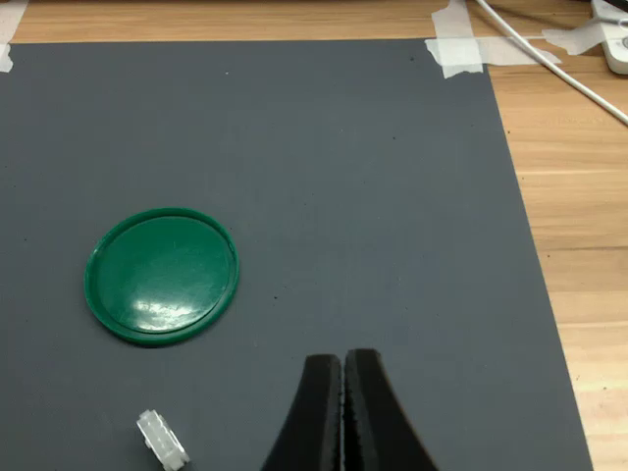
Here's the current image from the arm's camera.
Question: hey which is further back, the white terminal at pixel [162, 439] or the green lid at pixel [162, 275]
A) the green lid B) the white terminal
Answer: A

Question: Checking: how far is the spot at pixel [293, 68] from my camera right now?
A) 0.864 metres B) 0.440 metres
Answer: B

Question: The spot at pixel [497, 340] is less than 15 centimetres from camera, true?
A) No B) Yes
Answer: A

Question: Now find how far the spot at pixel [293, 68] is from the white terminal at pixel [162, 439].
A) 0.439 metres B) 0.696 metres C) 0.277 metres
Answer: C

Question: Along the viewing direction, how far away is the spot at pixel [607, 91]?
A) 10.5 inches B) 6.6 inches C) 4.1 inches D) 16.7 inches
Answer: D

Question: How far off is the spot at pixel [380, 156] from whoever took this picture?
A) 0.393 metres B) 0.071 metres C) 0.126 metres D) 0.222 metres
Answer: A

